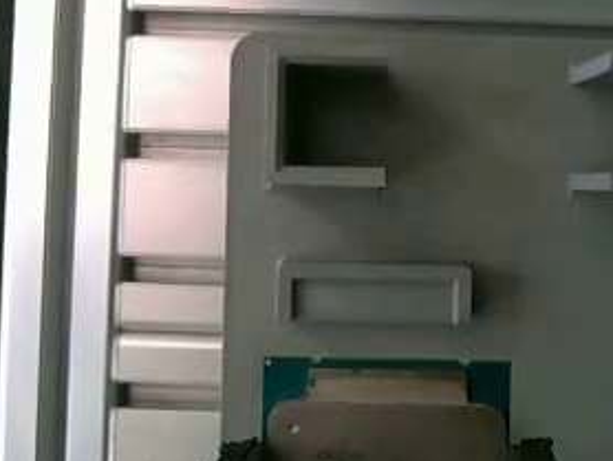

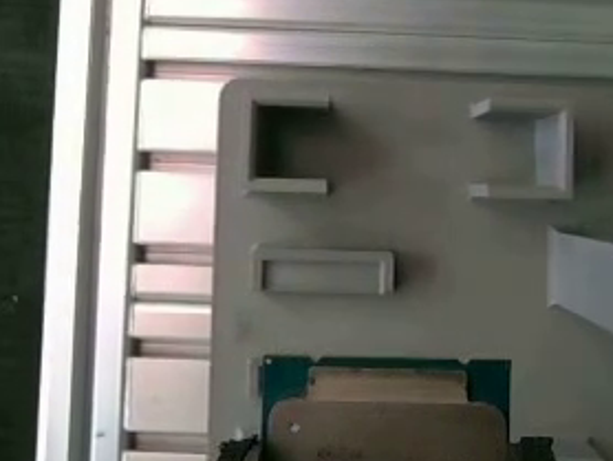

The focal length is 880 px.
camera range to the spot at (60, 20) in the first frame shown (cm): 28.2
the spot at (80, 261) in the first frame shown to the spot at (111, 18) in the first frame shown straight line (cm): 7.9
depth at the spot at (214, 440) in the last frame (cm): 37.9
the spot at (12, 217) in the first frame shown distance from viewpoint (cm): 28.6
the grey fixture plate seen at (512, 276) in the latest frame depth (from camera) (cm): 37.2
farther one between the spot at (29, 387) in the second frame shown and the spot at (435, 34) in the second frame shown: spot at (29, 387) in the second frame shown
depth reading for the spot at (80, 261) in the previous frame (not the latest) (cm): 28.7
